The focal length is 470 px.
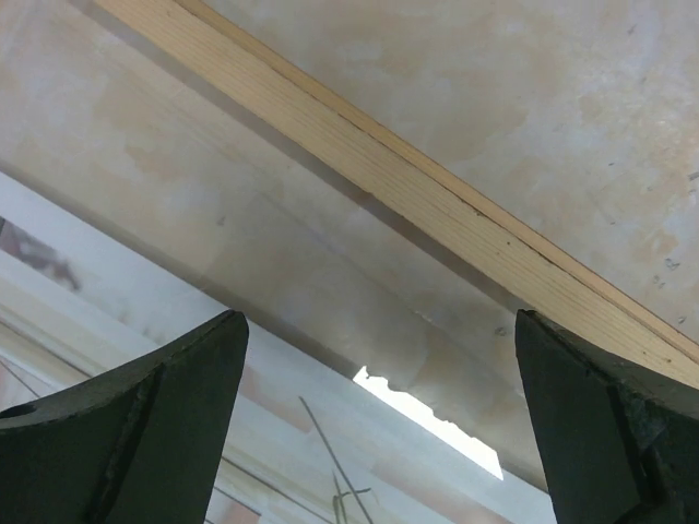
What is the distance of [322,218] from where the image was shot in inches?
6.63

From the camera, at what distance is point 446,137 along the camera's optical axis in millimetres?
155

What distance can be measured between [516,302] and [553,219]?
3.0cm

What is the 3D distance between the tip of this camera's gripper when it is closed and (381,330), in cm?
2.1

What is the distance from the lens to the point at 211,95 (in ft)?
0.561

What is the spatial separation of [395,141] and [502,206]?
0.138 ft

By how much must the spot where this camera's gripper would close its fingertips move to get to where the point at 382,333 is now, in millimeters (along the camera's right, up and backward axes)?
(2, -6, -20)

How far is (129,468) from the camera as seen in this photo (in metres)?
0.084

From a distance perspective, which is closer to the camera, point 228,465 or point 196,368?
point 196,368

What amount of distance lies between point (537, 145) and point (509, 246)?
0.034 metres

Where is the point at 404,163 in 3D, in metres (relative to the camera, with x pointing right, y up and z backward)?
(0.019, 0.034, -0.159)

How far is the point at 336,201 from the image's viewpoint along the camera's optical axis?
0.166 metres

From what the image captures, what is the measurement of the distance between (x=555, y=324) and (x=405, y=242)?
57 mm

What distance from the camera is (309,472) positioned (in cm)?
18.2

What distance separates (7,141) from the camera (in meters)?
0.192

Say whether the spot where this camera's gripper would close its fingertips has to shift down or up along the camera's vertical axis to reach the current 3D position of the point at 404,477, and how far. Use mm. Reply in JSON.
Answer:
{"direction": "down", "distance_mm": 61}

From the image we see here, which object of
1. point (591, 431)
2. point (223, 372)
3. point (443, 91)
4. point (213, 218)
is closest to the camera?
point (591, 431)

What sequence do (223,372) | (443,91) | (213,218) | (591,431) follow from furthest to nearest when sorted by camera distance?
(213,218)
(443,91)
(223,372)
(591,431)

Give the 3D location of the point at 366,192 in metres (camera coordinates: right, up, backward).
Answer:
(0.006, 0.024, -0.164)

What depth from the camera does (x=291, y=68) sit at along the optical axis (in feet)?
0.536

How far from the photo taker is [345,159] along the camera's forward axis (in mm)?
164

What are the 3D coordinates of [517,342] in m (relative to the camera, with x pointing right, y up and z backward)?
(0.054, -0.026, -0.147)

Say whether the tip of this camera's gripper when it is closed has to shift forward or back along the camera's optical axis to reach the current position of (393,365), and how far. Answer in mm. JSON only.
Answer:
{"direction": "forward", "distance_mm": 21}

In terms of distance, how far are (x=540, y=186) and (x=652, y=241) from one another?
0.040 metres

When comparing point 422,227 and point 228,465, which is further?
point 228,465

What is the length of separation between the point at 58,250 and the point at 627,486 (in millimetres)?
202

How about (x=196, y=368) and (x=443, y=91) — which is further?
(x=443, y=91)
